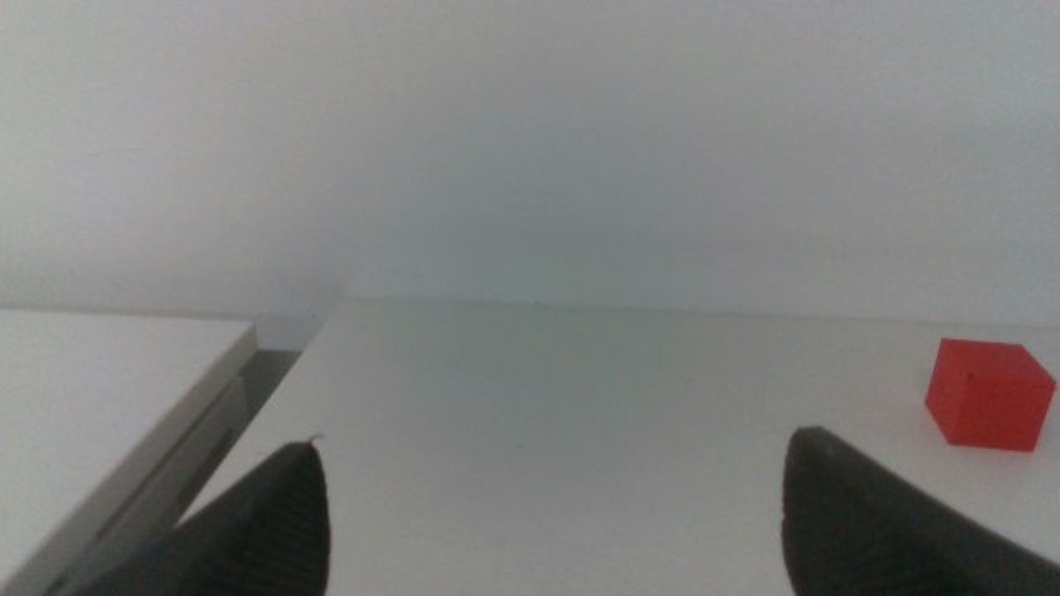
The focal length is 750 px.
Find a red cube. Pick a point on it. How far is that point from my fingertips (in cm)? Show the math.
Where the fingertips would meet: pixel (554, 493), depth ≈ 11.9 cm
Red cube: pixel (989, 394), depth ≈ 47.4 cm
Forward = object depth - fingertip depth = 47.4 - 11.9 = 35.5 cm
Right of the fingertips ≈ 28.5 cm
Down from the fingertips ≈ 3.0 cm
Distance = √(forward² + right² + down²) = √(35.5² + 28.5² + 3.0²) = 45.6 cm
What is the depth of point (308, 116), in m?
0.610
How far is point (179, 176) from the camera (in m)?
0.636
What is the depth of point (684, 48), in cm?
57.6
